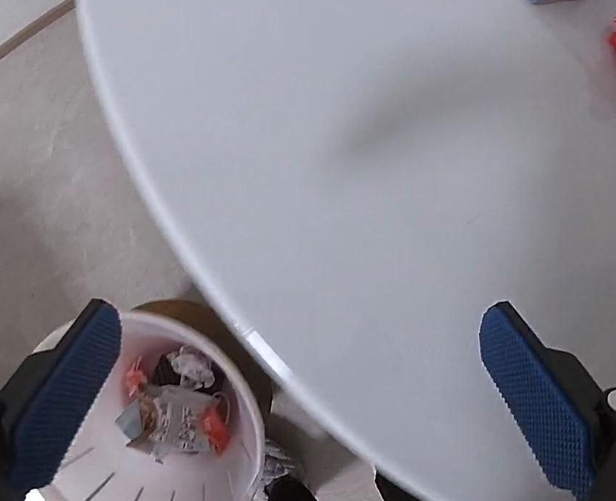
> Now find how far point (x=372, y=144) is from point (x=110, y=177).
A. 3162 millimetres
B. 2060 millimetres
C. 1342 millimetres
D. 874 millimetres
D
> Now find how far point (x=526, y=176) is from point (x=355, y=272).
A. 97 millimetres
B. 162 millimetres
C. 35 millimetres
D. 59 millimetres
A
> Now find how far point (x=224, y=275) is from point (x=264, y=347).
A. 33 millimetres
B. 56 millimetres
C. 19 millimetres
A
> Point (x=110, y=177) closer than point (x=224, y=275)?
A. No
B. Yes
A
